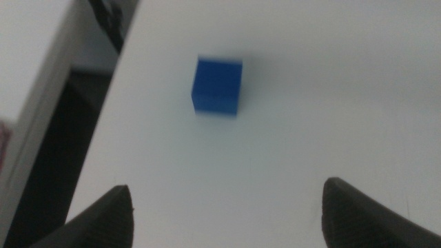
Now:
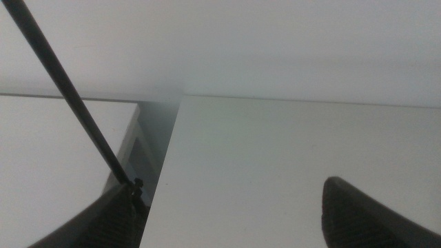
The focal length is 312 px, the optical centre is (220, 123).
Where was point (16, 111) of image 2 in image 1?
out of view
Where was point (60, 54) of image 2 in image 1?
out of view
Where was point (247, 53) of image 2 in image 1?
out of view
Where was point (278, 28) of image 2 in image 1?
out of view
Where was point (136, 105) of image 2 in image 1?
out of view
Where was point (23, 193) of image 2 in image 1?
out of view
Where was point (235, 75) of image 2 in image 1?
out of view
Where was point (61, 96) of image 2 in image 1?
out of view
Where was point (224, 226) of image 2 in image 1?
[218, 50]
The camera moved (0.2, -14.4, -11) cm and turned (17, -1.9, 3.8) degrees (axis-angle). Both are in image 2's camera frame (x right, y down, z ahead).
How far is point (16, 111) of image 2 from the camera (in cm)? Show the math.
Same point in image 1: out of view, so can't triangulate
Depth by eye ≈ 73.8 cm
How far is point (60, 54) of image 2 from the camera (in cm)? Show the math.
Same point in image 1: out of view, so can't triangulate
Depth by eye ≈ 65.1 cm
